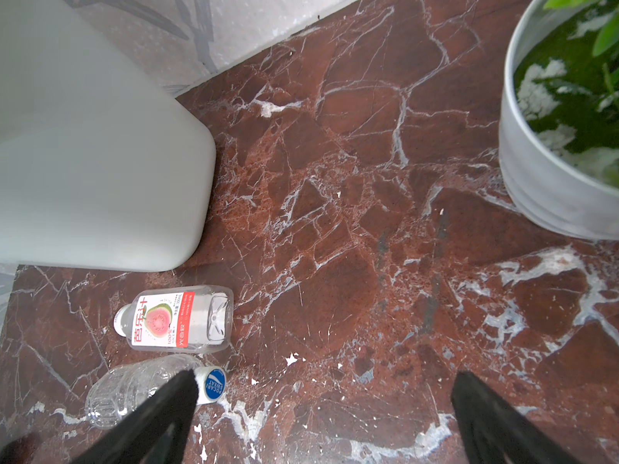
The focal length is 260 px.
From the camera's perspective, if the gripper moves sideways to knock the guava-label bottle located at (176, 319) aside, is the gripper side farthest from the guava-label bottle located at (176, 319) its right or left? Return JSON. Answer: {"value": "right"}
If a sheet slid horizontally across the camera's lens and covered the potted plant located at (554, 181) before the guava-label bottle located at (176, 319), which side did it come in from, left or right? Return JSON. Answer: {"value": "right"}
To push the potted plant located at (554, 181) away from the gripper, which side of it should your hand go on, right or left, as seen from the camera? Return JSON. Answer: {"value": "left"}
